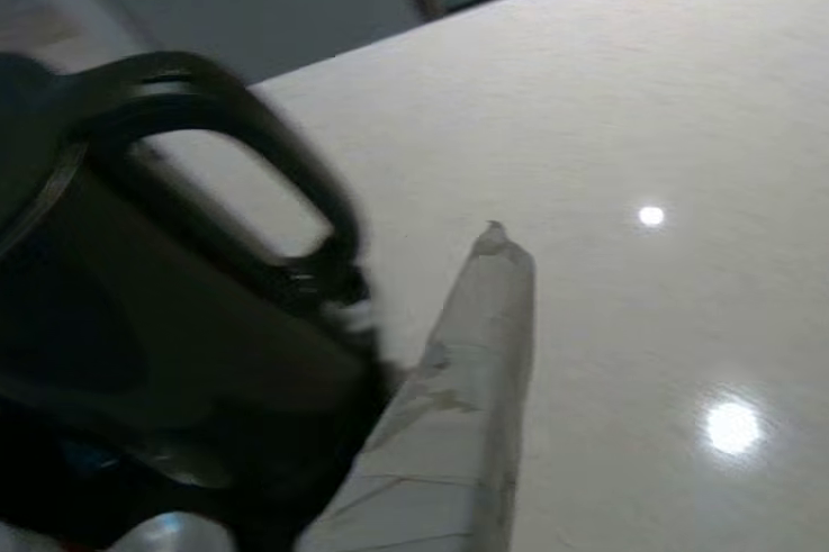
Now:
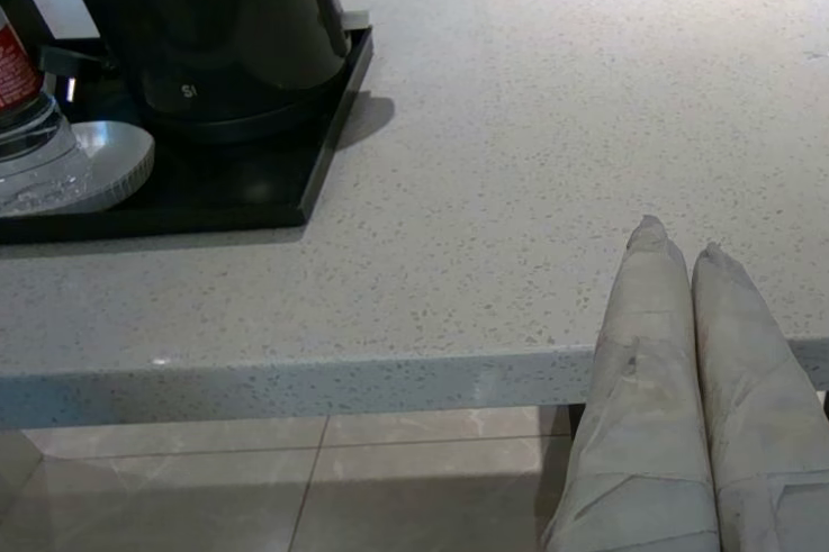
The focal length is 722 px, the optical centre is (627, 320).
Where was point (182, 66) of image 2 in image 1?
[223, 461]
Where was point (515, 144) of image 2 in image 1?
[575, 417]
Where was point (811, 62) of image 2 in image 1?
out of view
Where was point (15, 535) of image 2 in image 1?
out of view
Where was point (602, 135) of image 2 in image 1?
[658, 377]
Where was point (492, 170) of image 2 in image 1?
[565, 467]
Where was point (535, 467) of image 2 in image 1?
hidden
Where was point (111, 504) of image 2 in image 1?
out of view
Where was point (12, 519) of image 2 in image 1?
out of view
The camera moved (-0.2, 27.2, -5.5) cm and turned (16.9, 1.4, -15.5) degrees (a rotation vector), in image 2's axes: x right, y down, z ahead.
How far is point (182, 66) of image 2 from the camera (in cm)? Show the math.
In image 1: (223, 461)
Lens distortion: small
With the camera's turn undone = (223, 461) rotated by (-16.9, -1.4, 15.5) degrees = (108, 570)
Parallax in y = 570 − 66 = 504 px
Pixels from centre = 570 − 320 = 250 px
Depth = (focal length × move down − pixels from centre × move ahead) / parallax = (722 × 27.2 − 250 × (-5.5)) / 504 = (19638.4 − (-1375)) / 504 = 21013.4 / 504 = 41.7 cm
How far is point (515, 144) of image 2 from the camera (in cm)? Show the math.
In image 1: (575, 417)
Lens distortion: small
With the camera's turn undone = (575, 417) rotated by (-16.9, -1.4, 15.5) degrees = (495, 625)
Parallax in y = 625 − 144 = 481 px
Pixels from centre = 625 − 320 = 305 px
Depth = (focal length × move down − pixels from centre × move ahead) / parallax = (722 × 27.2 − 305 × (-5.5)) / 481 = (19638.4 − (-1677.5)) / 481 = 21315.9 / 481 = 44.3 cm
